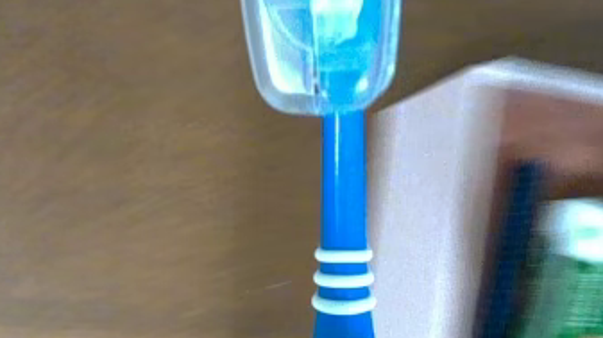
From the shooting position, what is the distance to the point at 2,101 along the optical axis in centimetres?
22.8

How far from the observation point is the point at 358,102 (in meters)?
0.09

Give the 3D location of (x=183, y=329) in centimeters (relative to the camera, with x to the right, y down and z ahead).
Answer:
(-4.7, 6.5, 23.3)

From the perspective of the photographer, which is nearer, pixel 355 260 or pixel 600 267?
pixel 355 260

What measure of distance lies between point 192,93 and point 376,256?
0.326 feet

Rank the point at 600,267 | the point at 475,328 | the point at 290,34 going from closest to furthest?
1. the point at 290,34
2. the point at 600,267
3. the point at 475,328

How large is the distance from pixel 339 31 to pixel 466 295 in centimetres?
19.3

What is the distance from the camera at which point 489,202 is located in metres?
0.26

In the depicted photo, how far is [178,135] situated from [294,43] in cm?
15.4

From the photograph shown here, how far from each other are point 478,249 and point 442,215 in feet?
0.30

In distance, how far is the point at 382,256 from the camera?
0.752ft

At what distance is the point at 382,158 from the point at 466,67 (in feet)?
0.19

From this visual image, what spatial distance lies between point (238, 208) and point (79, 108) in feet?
0.23

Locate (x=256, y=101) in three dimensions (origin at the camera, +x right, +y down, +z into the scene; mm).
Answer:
(-17, -27, 242)

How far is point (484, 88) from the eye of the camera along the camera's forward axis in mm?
163

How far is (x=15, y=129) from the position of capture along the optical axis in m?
0.23

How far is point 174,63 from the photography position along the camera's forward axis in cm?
23.8

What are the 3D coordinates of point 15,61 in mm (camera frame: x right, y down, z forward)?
(-106, -40, 230)

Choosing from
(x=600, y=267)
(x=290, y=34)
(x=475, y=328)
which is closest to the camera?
(x=290, y=34)

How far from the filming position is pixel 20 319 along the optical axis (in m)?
0.23

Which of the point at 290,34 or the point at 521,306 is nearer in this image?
the point at 290,34

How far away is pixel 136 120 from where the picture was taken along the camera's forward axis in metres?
0.23

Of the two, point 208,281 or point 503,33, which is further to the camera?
point 503,33
